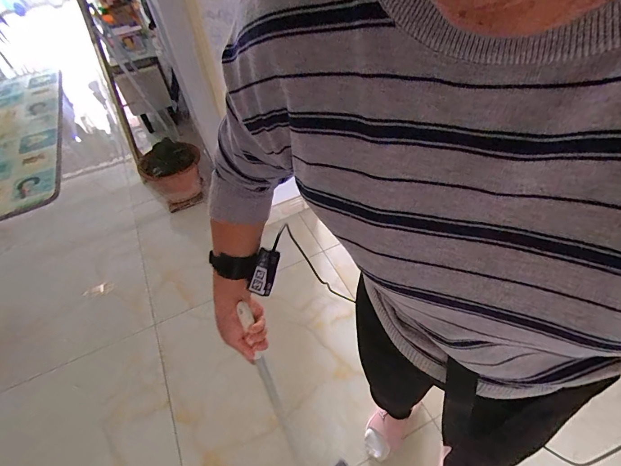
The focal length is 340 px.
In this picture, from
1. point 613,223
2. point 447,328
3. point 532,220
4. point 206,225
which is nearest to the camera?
point 613,223

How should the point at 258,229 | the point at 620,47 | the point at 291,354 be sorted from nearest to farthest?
the point at 620,47 < the point at 258,229 < the point at 291,354

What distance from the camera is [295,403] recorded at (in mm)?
1150

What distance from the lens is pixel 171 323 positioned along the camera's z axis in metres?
1.358

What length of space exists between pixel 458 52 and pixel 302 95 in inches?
4.08

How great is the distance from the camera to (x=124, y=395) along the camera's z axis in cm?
122.1

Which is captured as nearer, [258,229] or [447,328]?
[447,328]

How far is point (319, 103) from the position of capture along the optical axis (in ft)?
0.759

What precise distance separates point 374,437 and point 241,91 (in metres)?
1.110

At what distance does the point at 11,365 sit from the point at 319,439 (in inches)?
50.66

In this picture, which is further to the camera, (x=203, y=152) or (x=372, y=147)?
(x=203, y=152)

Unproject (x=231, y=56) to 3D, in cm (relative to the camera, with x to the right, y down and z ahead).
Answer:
(-6.7, -14.8, 28.2)

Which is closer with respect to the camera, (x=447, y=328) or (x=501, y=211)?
(x=501, y=211)

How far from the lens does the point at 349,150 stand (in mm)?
235

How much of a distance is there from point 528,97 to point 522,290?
122 mm

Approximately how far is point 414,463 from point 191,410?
2.516 feet

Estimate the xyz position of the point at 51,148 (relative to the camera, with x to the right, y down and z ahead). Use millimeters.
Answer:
(-1595, -521, 2077)

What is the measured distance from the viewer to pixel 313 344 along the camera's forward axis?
1.291 meters

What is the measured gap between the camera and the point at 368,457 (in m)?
1.068

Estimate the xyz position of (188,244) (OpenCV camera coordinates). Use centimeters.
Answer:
(-56.4, 5.5, 155.6)

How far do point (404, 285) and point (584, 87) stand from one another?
16.4 cm

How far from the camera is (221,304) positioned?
527 millimetres

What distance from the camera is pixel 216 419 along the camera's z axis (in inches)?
47.10
